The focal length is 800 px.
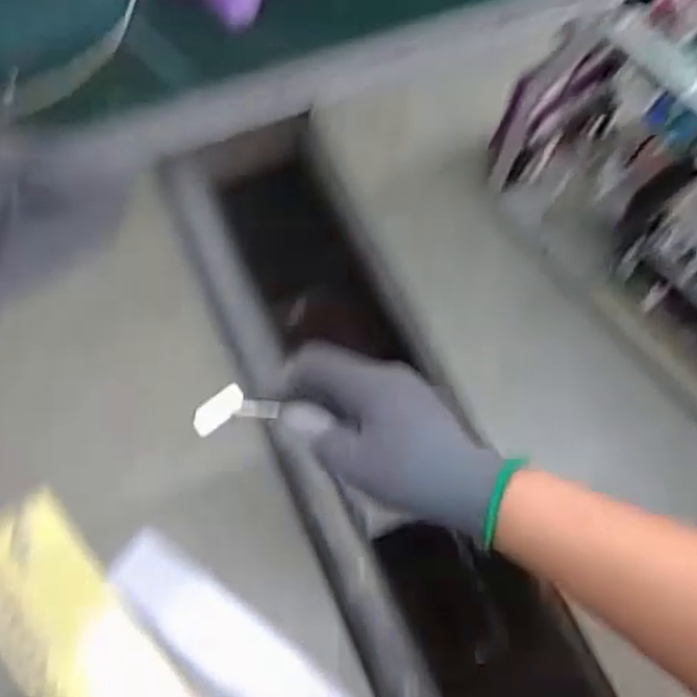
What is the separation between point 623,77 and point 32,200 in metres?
0.465

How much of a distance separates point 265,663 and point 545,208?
43.2 cm

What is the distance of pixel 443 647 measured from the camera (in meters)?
0.969

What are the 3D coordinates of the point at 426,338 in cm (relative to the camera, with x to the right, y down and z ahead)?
(6.5, -0.9, 67.8)

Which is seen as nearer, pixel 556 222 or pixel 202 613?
pixel 202 613

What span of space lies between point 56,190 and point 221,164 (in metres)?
0.148

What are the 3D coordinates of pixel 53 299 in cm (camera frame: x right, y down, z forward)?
(-23.4, -3.9, 62.3)

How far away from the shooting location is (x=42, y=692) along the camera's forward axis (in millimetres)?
543

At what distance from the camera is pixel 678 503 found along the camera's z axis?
65.0cm

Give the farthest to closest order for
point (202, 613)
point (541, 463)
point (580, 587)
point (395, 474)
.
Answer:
point (541, 463), point (202, 613), point (395, 474), point (580, 587)

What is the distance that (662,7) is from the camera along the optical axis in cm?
52.3

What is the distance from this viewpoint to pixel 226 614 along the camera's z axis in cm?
57.4

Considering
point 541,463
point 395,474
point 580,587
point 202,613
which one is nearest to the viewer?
point 580,587

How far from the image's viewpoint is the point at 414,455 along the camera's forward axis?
426 millimetres

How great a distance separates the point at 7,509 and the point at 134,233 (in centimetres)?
25.0

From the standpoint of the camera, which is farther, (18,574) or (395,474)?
(18,574)

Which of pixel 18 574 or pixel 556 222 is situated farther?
pixel 556 222

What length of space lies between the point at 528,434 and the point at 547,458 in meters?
0.024

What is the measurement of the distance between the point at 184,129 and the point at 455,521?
0.458 metres

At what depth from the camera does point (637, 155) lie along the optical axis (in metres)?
0.622

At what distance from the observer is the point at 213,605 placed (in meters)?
0.576

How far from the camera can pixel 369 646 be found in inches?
22.72

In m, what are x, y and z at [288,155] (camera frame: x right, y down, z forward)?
(-0.060, -0.190, 0.784)
